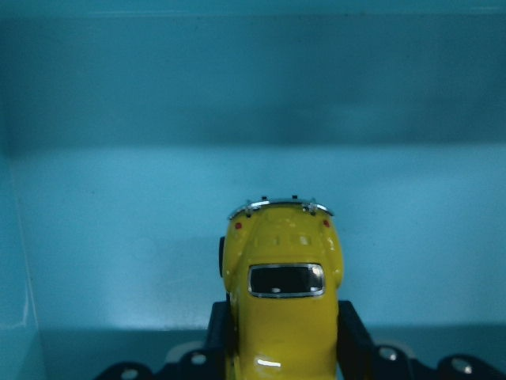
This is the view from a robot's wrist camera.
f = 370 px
**If I wanted my jaws lined up with the yellow beetle car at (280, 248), how far would I slide sideways?**
3 mm to the left

**What's the z-distance of the yellow beetle car from the camera?**
128 mm

**In the wrist cam, what up/down offset separates the end effector's pointing axis from the yellow beetle car?**
41 mm up

